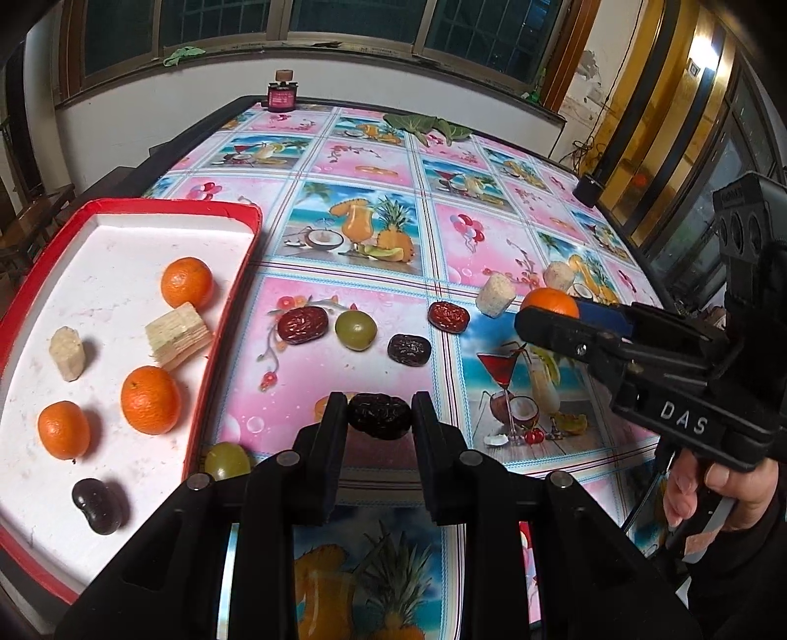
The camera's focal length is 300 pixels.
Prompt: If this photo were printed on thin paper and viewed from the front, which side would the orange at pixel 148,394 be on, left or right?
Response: Left.

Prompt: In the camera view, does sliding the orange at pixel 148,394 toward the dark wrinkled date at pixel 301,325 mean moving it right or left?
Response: Right.

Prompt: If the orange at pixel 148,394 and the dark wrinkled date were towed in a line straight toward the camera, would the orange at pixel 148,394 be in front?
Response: Yes.

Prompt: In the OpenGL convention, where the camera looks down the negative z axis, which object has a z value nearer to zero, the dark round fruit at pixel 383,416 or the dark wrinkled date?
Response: The dark round fruit.

